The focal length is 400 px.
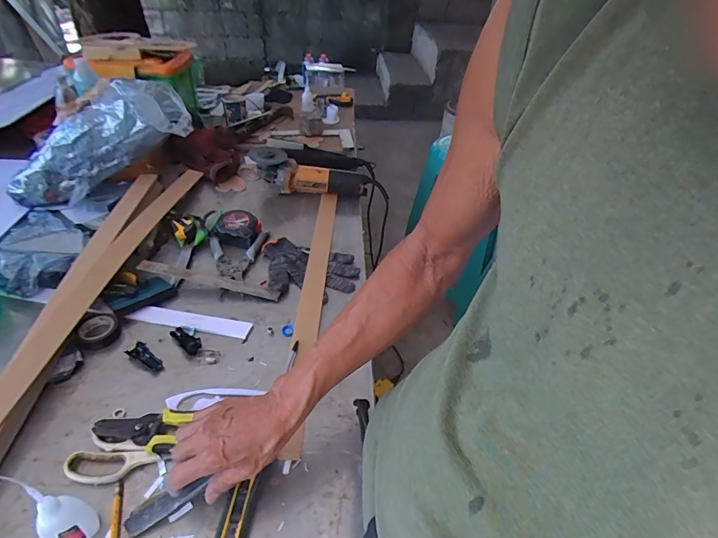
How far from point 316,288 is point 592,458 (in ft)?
1.808

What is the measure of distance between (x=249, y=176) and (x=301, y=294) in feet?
1.556

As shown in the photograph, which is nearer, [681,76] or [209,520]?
[681,76]

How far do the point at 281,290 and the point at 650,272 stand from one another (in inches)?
23.41

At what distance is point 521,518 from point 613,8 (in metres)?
0.274

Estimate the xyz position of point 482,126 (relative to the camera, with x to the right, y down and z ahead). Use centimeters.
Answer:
(9.2, -10.6, 29.5)

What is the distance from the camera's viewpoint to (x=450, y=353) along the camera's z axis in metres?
0.311

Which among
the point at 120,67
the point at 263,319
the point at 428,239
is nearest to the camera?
the point at 428,239

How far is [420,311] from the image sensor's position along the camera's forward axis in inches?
17.79

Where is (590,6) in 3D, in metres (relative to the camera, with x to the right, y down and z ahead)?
(0.116, -0.132, 0.200)

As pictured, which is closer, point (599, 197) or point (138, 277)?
point (599, 197)

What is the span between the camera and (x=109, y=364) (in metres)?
0.580

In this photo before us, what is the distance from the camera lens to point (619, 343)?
18.8 cm

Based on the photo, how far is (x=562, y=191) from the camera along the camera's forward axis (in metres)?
0.215

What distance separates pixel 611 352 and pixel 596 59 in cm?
14.5

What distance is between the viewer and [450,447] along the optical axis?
0.861 feet

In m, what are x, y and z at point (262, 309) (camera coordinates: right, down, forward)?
(-0.164, 0.069, 0.677)

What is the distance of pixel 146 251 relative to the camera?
76.9cm

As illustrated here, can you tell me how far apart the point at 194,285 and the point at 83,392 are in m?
0.235

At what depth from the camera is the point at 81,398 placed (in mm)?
535

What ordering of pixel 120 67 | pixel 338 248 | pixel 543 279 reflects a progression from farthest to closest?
pixel 120 67 → pixel 338 248 → pixel 543 279

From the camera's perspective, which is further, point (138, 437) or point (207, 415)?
point (138, 437)

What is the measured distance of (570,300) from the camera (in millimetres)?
204
